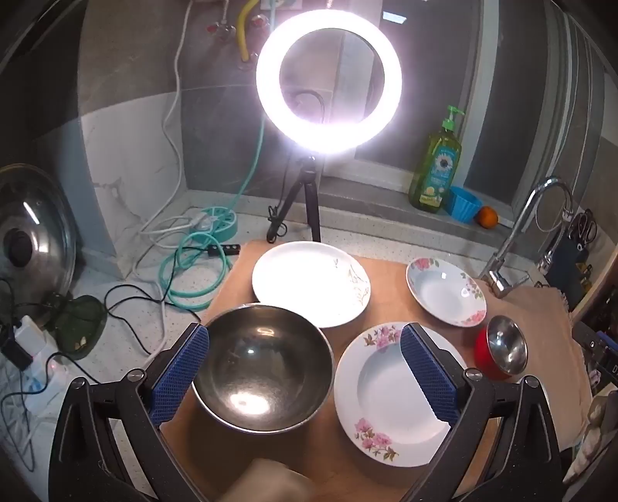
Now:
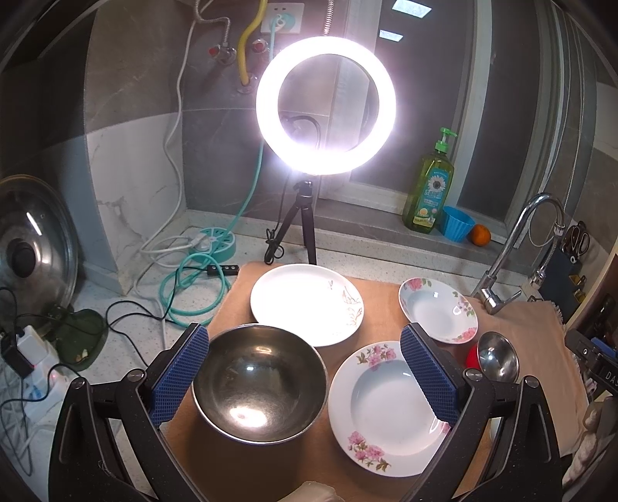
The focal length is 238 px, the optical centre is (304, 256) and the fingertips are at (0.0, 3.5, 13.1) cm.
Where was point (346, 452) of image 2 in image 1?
[353, 441]
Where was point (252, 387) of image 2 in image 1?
[254, 371]
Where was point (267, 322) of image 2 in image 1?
[269, 302]
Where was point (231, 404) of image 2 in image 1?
[232, 390]
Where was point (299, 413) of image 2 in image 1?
[303, 399]
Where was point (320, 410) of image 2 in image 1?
[326, 395]
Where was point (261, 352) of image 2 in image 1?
[263, 334]
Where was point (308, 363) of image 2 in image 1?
[313, 345]
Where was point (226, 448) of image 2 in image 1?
[227, 437]
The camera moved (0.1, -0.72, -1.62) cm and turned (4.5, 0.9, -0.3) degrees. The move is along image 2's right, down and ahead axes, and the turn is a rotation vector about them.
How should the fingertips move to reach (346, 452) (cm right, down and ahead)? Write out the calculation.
Same point in image 1: (353, 441)
Lens distortion: too large to triangulate
Estimated depth ≈ 18.8 cm
Right of the camera ≈ 4.5 cm
Down from the camera ≈ 21.1 cm
Offset = (right, down, depth) - fingertips = (4.5, 21.1, 18.8) - (0.0, 3.5, 13.1) = (4.5, 17.6, 5.7) cm
If I closed now, would that point be between the fingertips? no
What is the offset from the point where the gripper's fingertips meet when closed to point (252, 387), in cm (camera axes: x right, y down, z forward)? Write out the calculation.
Same point in image 1: (254, 371)
Lens distortion: too large to triangulate
Estimated depth ≈ 23.7 cm
Right of the camera ≈ -5.9 cm
Down from the camera ≈ 14.9 cm
Offset = (right, down, depth) - fingertips = (-5.9, 14.9, 23.7) - (0.0, 3.5, 13.1) = (-5.9, 11.4, 10.6) cm
If I closed now, would that point be between the fingertips? no
